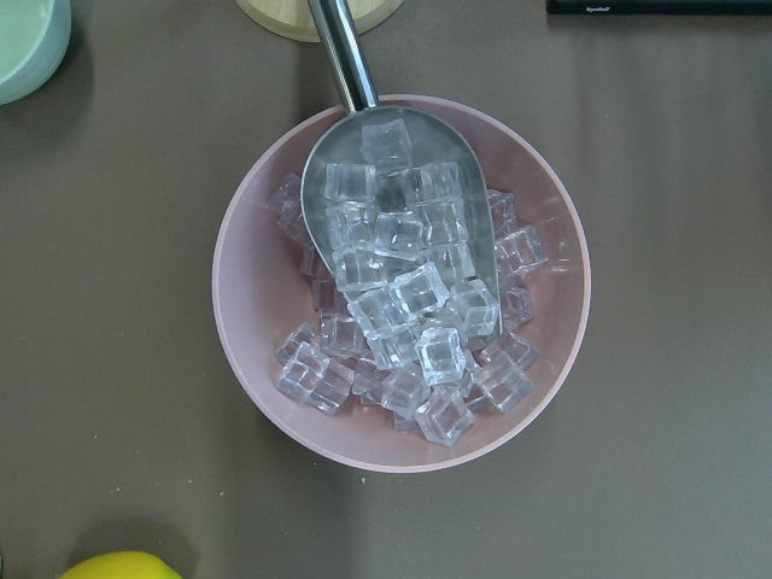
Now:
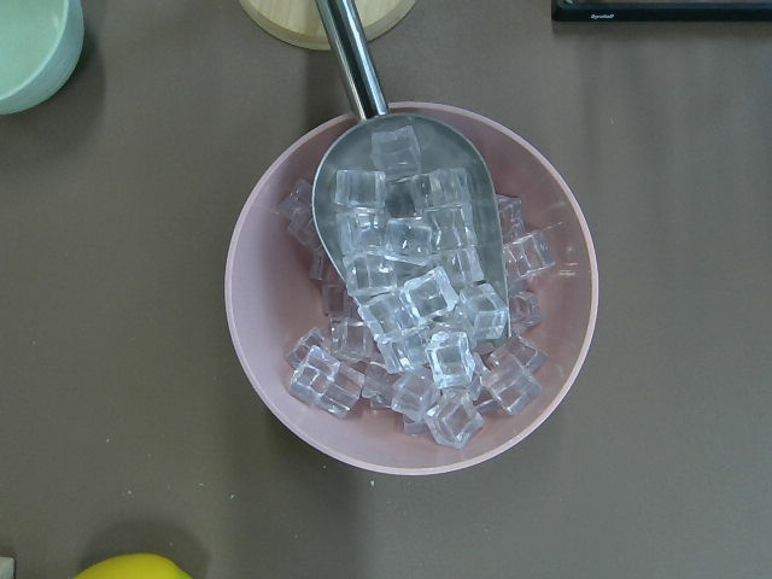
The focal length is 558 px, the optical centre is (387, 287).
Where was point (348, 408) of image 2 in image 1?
[337, 405]
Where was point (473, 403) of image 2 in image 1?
[464, 400]
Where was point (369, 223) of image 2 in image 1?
[359, 218]
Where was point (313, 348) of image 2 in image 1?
[302, 344]
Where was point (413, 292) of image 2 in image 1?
[403, 288]
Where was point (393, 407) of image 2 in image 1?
[383, 404]
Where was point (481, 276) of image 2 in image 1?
[473, 272]
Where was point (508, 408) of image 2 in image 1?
[499, 405]
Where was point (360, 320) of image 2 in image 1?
[350, 316]
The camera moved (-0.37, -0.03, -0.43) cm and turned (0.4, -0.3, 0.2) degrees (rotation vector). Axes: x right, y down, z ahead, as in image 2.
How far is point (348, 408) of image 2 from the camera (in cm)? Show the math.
Match in image 1: (337, 405)
Lens distortion: small
Without the rotation = (337, 405) rotated by (-0.4, 0.3, -0.2) degrees = (340, 409)
Shift in x = 340 - 348 = -8 px, too small to triangulate
Depth by eye ≈ 33.0 cm
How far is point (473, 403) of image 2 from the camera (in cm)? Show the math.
Match in image 1: (464, 400)
Lens distortion: small
Without the rotation = (464, 400) rotated by (-0.4, 0.3, -0.2) degrees = (467, 404)
Shift in x = 467 - 473 = -6 px, too small to triangulate
Depth by eye ≈ 31.4 cm
